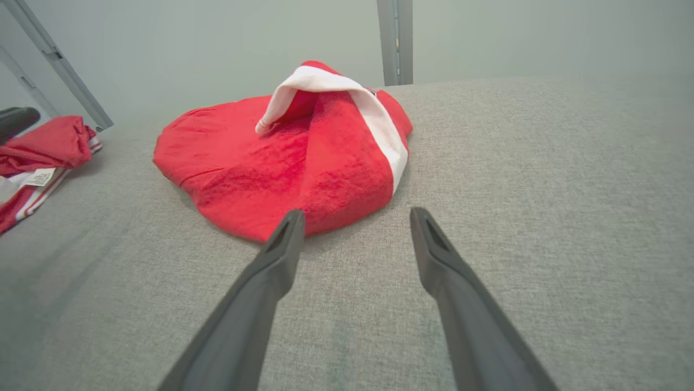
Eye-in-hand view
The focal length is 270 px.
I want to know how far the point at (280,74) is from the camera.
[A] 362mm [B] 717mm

B

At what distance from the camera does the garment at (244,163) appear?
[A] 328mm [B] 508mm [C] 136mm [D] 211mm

D

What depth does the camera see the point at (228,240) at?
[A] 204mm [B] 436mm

A

